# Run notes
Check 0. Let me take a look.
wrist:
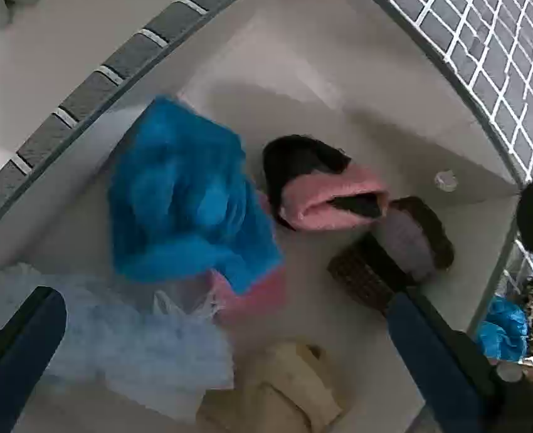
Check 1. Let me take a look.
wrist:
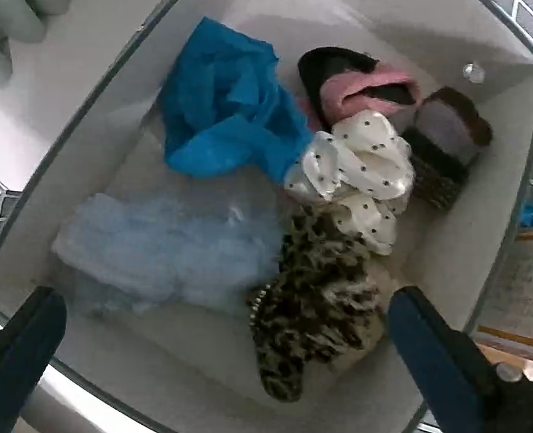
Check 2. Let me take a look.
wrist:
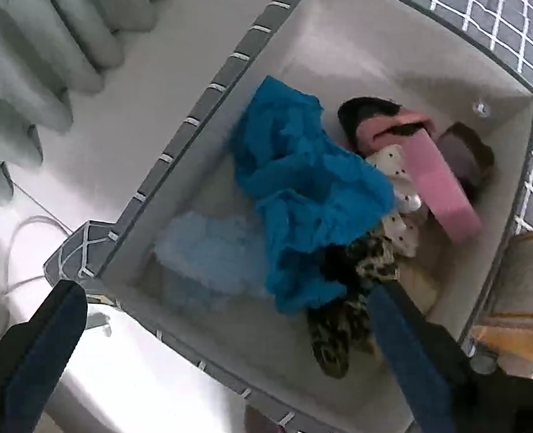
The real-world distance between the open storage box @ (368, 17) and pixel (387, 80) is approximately 6.9 cm.
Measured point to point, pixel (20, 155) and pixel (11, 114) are 10.9 cm apart.
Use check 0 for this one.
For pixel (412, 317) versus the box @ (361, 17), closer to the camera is pixel (412, 317).
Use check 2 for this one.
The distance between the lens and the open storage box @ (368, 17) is 28.3 cm.
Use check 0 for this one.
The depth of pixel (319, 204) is 19.6 cm.
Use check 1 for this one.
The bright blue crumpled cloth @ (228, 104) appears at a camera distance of 18.1 cm.
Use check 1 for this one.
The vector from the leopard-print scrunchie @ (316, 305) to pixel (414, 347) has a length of 8.3 cm.
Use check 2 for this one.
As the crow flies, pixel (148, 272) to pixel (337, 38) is 26.3 cm.
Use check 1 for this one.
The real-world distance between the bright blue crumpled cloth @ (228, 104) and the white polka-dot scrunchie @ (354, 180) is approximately 7.2 cm.
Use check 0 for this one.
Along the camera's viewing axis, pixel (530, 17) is 40.4 cm out.
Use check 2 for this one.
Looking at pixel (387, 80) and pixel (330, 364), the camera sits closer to pixel (330, 364).
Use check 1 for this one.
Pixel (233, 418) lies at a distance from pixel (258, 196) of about 12.6 cm.
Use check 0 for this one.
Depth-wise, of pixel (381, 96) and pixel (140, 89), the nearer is pixel (140, 89).
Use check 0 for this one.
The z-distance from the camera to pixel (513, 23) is 38.6 cm.
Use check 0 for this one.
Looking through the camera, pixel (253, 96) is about 24.4 cm away.
